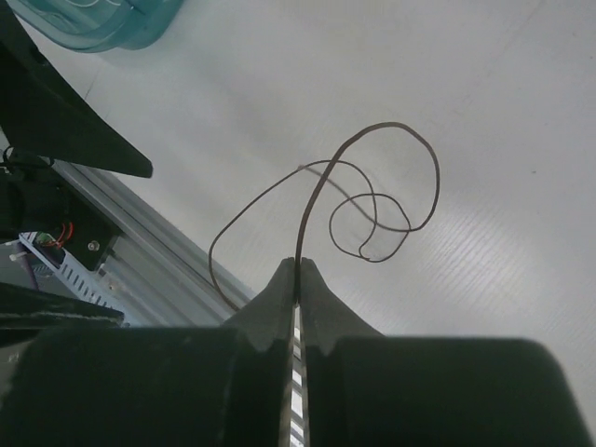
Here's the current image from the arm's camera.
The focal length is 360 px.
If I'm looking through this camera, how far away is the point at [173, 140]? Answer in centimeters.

42.3 cm

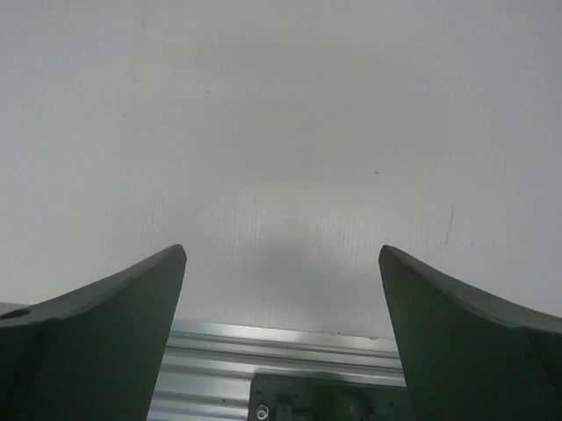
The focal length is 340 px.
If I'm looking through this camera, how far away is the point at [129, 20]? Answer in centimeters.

41.6 cm

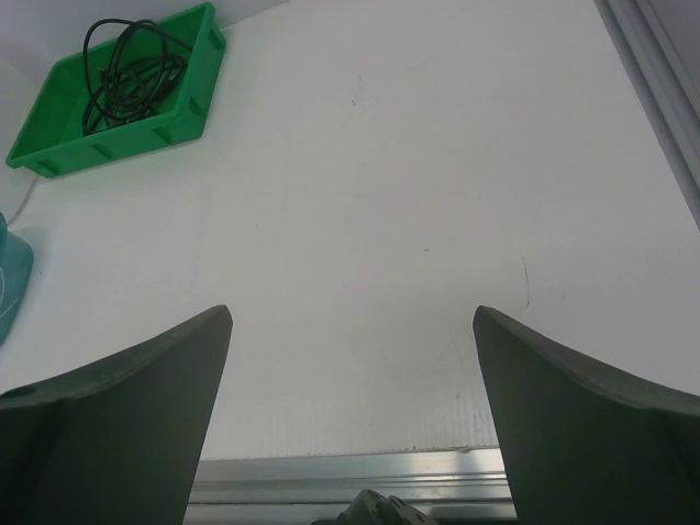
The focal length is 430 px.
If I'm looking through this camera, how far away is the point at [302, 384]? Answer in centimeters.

41.4 cm

